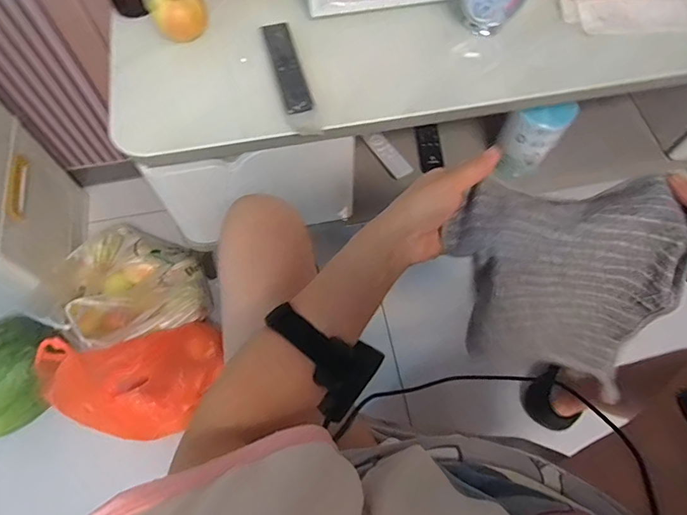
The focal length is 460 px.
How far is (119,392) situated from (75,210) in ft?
1.468

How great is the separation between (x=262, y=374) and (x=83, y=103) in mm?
823

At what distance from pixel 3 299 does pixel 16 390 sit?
0.245 m

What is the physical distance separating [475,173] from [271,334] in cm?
21.1

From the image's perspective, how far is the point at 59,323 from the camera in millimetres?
770

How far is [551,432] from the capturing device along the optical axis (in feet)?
2.827

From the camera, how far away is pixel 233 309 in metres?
0.469

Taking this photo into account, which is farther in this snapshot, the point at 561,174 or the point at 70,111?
the point at 561,174

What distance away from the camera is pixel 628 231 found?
1.248 ft

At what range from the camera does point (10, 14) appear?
0.722 m

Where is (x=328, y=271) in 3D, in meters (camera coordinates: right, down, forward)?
(-0.011, 0.011, 0.349)

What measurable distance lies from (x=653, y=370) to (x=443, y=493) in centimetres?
45.0

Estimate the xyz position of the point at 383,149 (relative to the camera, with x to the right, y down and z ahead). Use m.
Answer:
(0.078, -0.212, 0.909)

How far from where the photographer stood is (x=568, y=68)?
846mm

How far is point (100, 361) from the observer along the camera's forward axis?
0.760 meters

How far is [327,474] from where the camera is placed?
276 millimetres

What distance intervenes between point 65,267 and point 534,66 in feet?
3.108

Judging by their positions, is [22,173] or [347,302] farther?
[22,173]

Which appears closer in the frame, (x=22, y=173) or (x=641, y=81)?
(x=641, y=81)

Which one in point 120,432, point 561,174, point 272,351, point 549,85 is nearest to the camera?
point 272,351

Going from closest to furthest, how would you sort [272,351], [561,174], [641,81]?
1. [272,351]
2. [641,81]
3. [561,174]

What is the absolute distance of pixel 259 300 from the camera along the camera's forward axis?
46.6 centimetres

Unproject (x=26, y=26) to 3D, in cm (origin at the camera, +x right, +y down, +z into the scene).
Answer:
(-51.3, -37.3, 74.5)
